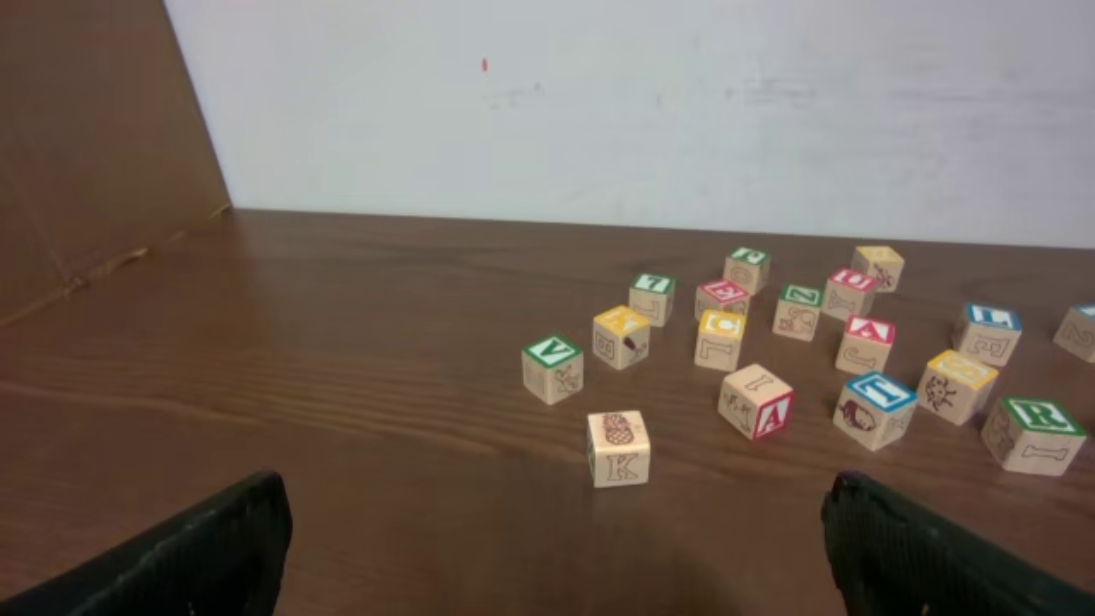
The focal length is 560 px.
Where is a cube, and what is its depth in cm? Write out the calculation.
Position in the image: (1032, 435)
Edges: (1030, 473), (1037, 398)
Apparent size = √((1037 − 1030)² + (473 − 398)²) = 75 px
True size ≈ 4.2 cm
Distance = focal length × true size / apparent size = 560 × 4.2 / 75 = 31.4 cm
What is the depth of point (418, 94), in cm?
59.0
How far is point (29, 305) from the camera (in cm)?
48.8
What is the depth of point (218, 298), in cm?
50.5
